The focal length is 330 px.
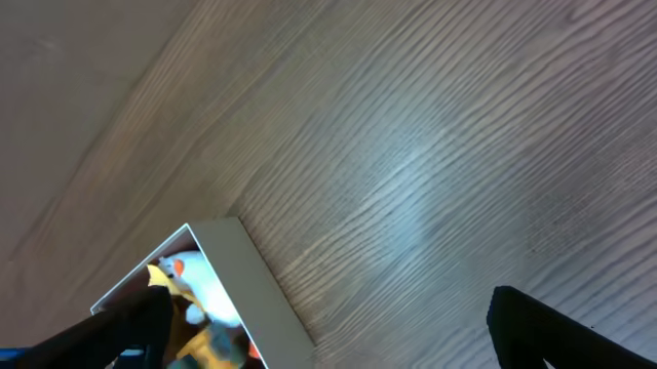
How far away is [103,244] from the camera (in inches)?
21.07

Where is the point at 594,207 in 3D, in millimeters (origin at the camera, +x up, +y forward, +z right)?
(-22, 301, 246)

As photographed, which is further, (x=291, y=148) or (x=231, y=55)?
(x=231, y=55)

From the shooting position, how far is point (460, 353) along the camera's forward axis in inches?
13.31

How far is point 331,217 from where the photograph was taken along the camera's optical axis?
15.50 inches

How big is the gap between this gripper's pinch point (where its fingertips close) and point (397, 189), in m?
0.284

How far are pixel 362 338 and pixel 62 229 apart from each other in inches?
21.54

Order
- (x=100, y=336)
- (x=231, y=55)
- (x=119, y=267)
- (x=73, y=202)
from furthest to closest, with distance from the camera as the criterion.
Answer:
(x=73, y=202)
(x=119, y=267)
(x=231, y=55)
(x=100, y=336)

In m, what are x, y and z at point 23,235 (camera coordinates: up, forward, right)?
(-0.097, 0.613, -0.562)

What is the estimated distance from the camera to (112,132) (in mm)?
534

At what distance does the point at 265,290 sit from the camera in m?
0.394

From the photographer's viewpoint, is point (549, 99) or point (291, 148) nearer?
point (549, 99)

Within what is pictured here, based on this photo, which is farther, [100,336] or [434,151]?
[434,151]

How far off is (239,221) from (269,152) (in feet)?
0.328

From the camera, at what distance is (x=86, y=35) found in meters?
0.561

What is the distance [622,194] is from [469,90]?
0.164m

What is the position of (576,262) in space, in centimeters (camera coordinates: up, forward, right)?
(-7.4, 30.5, 23.2)

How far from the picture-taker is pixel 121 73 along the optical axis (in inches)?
20.78

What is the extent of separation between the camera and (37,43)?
1.998 ft

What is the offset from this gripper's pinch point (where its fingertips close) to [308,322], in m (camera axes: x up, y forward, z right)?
(-0.133, 0.306, -0.020)

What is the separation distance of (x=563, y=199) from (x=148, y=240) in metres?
0.530

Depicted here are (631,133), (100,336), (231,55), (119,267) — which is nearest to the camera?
(100,336)

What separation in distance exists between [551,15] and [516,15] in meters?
0.030

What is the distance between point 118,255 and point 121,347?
53.2cm

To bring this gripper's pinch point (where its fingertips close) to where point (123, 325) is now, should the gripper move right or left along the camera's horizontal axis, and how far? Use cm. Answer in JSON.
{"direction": "left", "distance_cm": 4.6}

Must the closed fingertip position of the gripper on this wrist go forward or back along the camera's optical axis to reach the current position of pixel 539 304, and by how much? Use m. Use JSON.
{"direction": "back", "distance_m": 0.019}

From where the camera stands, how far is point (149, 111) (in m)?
0.505
